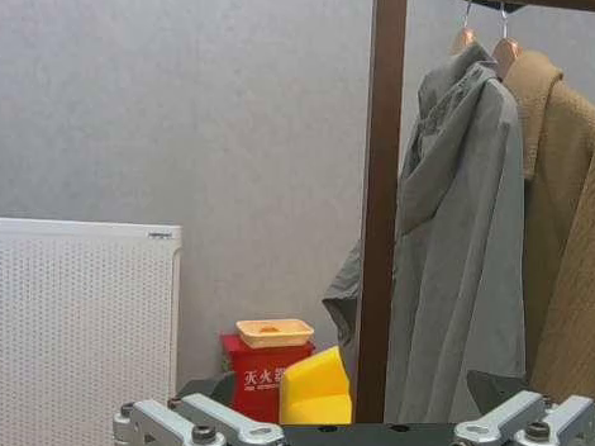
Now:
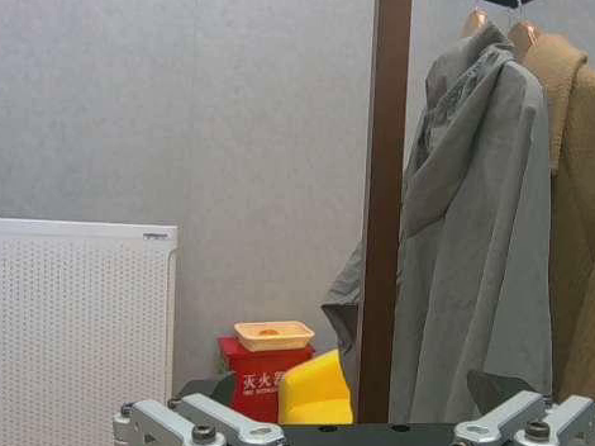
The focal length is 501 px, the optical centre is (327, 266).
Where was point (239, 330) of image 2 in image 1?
[241, 327]
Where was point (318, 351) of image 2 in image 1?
[318, 348]
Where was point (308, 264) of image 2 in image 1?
[308, 263]
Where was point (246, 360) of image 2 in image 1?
[247, 357]
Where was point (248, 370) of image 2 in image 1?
[250, 367]
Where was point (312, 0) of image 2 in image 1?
[311, 5]
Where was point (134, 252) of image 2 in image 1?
[140, 251]
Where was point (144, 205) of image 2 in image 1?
[148, 206]
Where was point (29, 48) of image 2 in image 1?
[37, 53]
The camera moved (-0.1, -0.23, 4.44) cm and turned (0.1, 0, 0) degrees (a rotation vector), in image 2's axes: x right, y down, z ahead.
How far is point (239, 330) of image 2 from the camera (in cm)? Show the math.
In image 1: (241, 327)
Lens distortion: small
Corrected for the turn = (241, 327) rotated by (-0.1, 0, 0) degrees = (241, 328)
Disparity in x = 241 - 239 = 2 px, too small to triangulate
Depth by eye ≈ 195.5 cm
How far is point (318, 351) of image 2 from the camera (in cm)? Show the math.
In image 1: (318, 348)
Lens distortion: small
Corrected for the turn = (318, 348) rotated by (-0.1, 0, 0) degrees = (318, 349)
Disparity in y = 349 - 351 = -2 px, too small to triangulate
Depth by eye ≈ 217.6 cm
